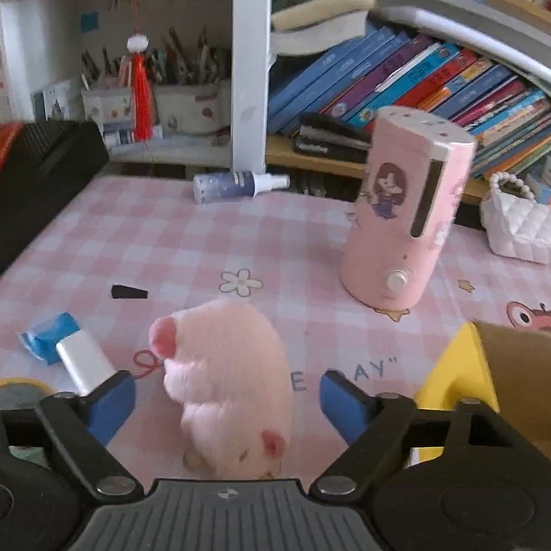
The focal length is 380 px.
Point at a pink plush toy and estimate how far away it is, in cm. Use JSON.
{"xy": [226, 365], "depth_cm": 19.3}
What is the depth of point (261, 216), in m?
0.42
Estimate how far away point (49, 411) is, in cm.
8.1
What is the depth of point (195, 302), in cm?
31.9
